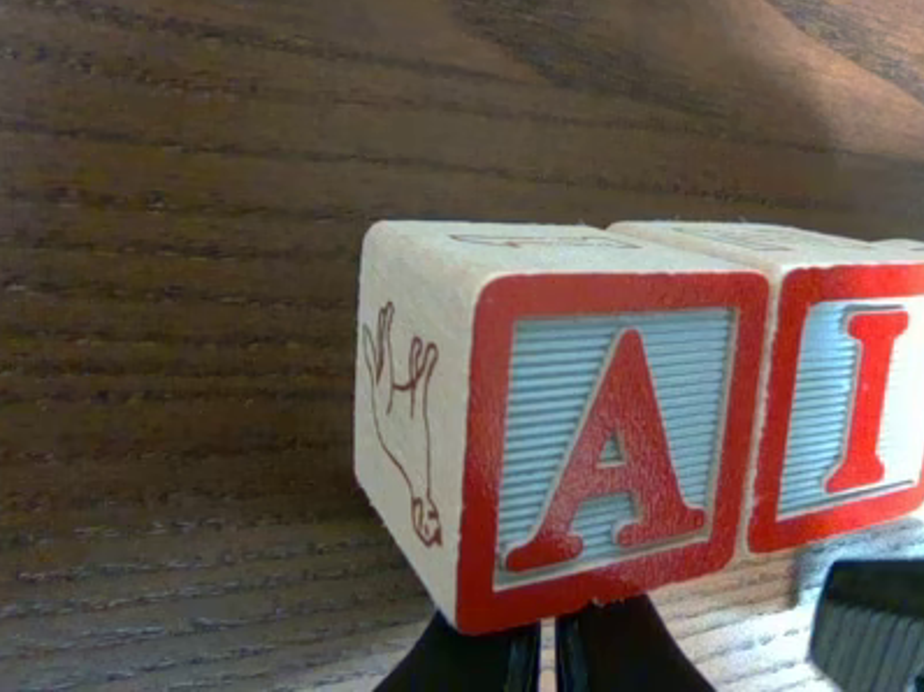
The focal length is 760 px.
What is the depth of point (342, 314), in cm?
8.1
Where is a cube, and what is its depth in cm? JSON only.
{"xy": [864, 310], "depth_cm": 7.5}
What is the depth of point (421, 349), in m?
0.063
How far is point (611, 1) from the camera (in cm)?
8.9
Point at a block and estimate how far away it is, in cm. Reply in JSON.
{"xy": [560, 370], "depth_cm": 5.9}
